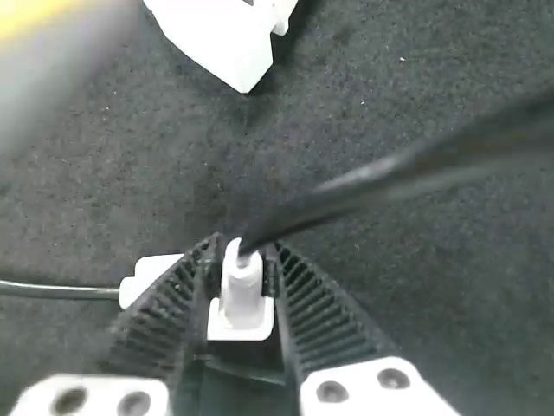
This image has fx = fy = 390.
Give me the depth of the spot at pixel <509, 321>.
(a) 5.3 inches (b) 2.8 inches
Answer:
a
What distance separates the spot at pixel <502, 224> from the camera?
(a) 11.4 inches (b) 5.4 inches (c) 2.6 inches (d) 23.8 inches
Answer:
b
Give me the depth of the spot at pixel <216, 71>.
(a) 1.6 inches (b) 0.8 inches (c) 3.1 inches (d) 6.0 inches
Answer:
d
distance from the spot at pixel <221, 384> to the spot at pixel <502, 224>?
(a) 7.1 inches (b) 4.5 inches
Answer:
b
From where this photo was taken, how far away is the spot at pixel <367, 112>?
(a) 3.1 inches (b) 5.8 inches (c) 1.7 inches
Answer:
b
